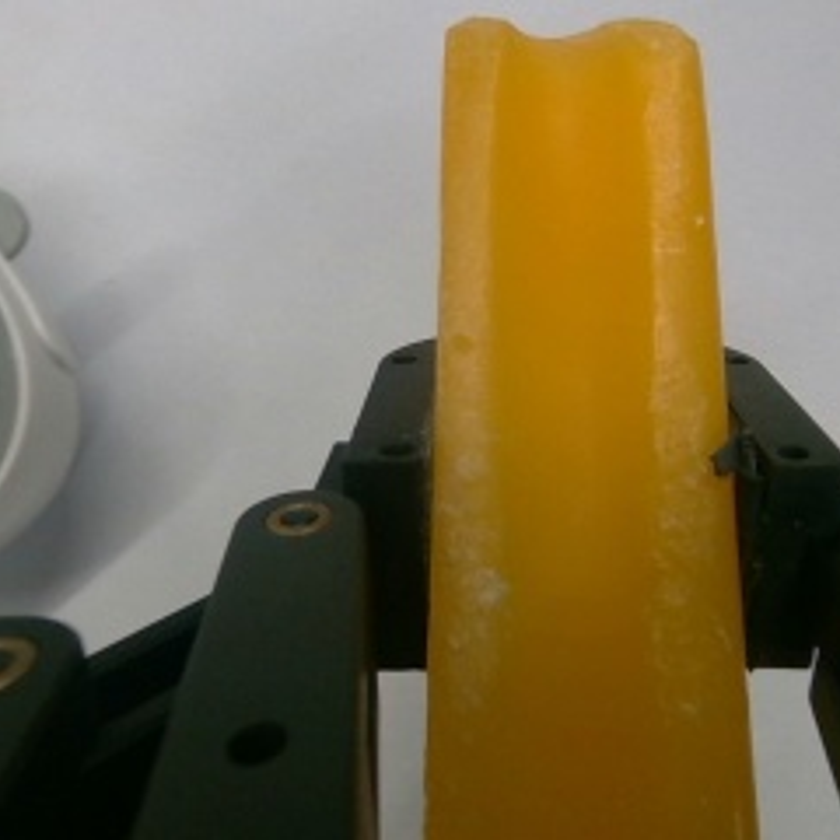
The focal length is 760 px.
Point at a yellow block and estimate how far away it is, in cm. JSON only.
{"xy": [589, 743], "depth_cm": 7.3}
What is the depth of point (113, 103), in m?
0.24
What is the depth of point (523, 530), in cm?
7.8
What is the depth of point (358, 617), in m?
0.06
